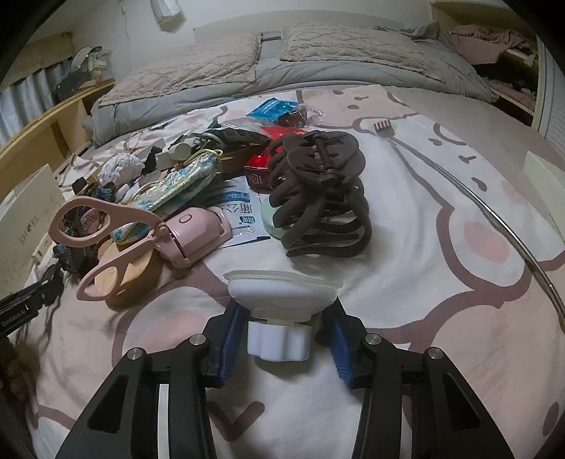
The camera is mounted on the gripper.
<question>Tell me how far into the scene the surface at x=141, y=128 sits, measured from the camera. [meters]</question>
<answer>0.610</answer>
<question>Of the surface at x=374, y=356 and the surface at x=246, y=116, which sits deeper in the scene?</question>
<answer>surface at x=246, y=116</answer>
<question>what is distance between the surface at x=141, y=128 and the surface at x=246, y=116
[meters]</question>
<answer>0.628</answer>
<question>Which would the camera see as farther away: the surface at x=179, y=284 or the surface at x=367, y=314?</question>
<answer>surface at x=179, y=284</answer>
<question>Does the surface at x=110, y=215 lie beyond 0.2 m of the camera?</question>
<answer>No.</answer>
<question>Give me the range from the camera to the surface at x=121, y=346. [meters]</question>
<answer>0.099</answer>
